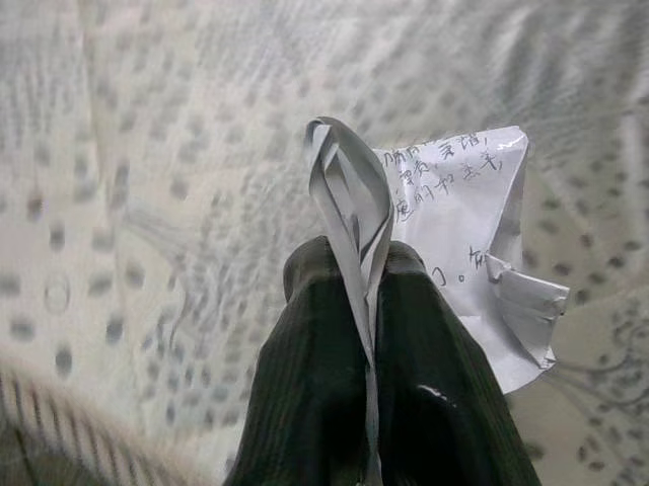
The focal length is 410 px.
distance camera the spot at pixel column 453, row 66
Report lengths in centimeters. 21.9 centimeters
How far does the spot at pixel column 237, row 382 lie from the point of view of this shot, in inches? 5.1 inches
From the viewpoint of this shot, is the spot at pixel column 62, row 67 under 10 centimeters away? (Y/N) N
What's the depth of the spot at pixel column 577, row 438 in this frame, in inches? 5.3 inches
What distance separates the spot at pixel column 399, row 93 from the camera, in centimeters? 20.2 centimeters
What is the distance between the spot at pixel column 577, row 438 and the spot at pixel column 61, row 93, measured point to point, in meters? 0.233 meters
